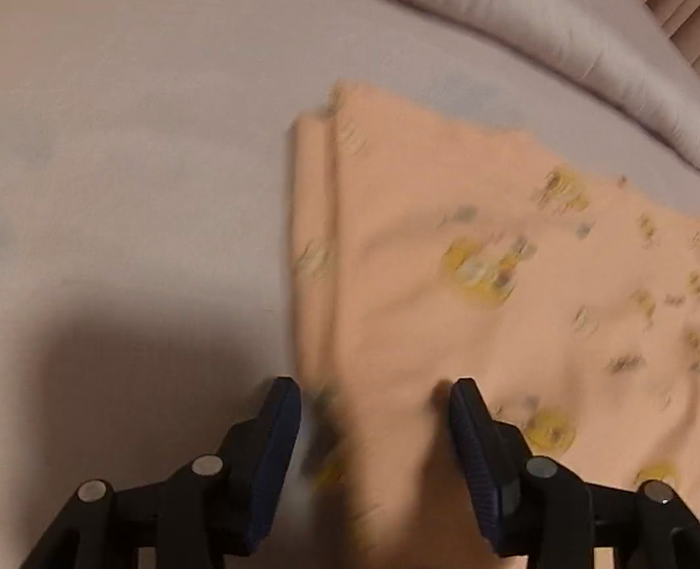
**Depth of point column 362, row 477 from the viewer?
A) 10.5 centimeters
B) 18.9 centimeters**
A)

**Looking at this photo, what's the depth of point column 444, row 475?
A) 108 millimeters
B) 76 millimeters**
A)

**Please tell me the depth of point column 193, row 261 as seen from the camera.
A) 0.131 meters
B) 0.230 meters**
A)

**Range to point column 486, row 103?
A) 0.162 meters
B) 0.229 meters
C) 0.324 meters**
B)

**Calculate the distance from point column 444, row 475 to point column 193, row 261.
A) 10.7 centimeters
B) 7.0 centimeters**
A)

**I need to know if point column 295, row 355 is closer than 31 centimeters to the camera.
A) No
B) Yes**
B)

